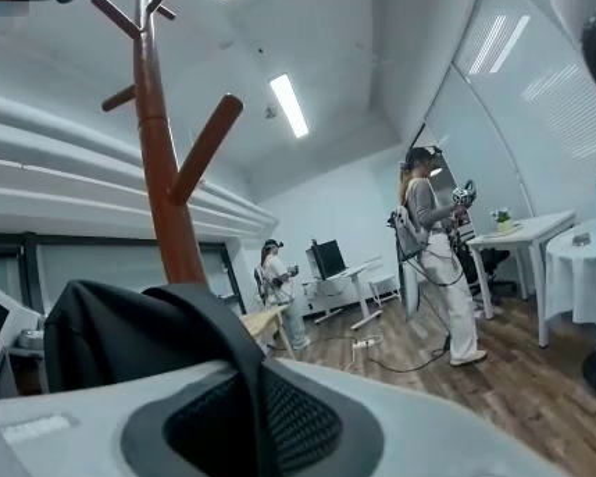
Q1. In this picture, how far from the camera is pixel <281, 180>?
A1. About 452.8 cm

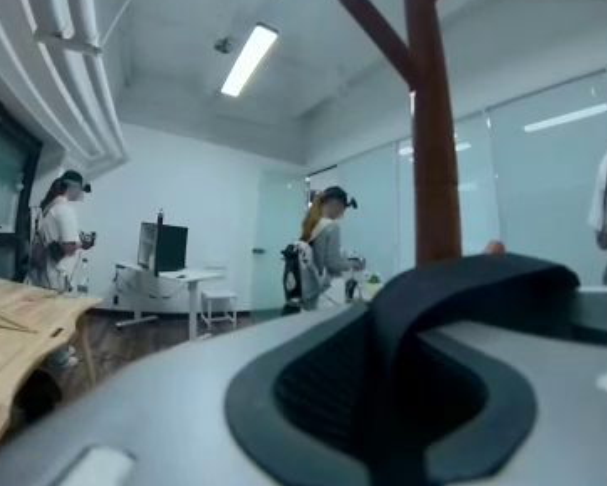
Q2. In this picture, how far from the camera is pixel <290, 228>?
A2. About 464.9 cm

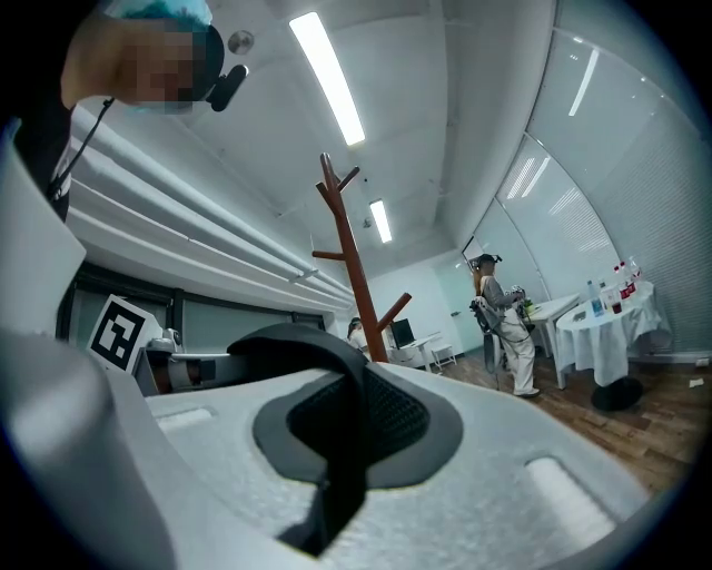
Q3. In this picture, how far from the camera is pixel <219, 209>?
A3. About 92.4 cm

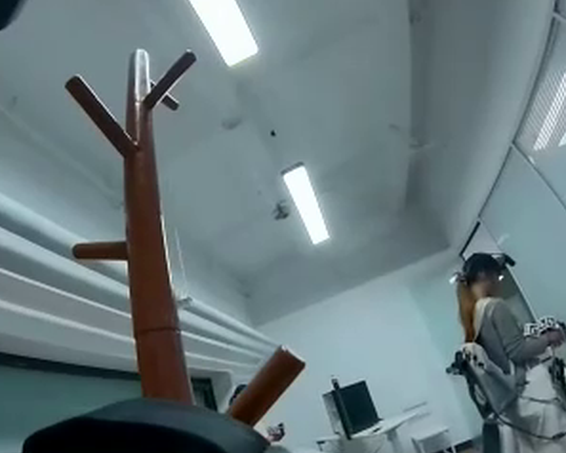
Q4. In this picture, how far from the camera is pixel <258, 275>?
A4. About 485.4 cm

